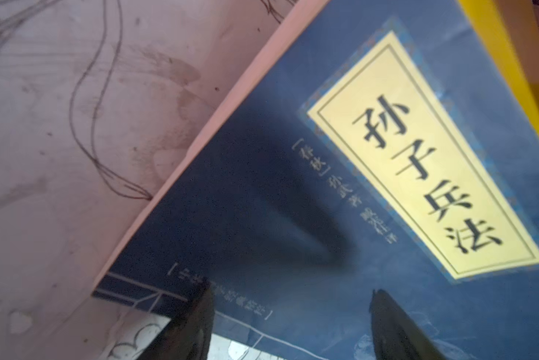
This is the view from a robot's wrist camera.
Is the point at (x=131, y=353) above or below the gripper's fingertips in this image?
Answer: below
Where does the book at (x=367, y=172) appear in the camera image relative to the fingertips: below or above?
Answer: above
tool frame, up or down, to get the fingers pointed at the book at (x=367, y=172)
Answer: up
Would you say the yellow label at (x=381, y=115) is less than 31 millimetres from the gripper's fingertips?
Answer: no
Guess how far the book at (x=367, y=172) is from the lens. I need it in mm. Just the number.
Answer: 83
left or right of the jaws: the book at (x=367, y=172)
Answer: right
